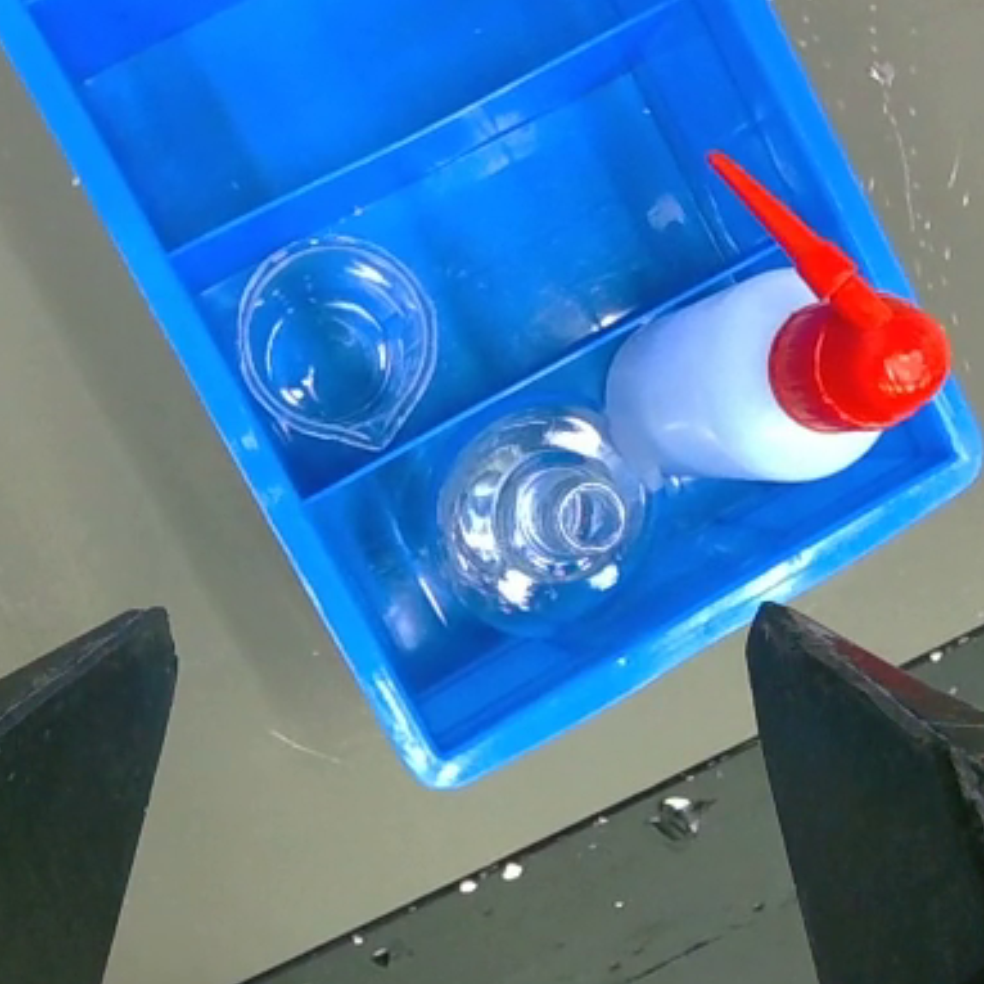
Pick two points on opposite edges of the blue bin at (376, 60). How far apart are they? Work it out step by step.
Physical span ≈ 19.6 cm
Edge pixels: (175, 347), (771, 14)
Span in the image = √((771 - 175)² + (347 - 14)²) = 683 px
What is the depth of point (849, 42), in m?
0.383
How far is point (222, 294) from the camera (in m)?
0.350
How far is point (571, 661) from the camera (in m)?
0.305
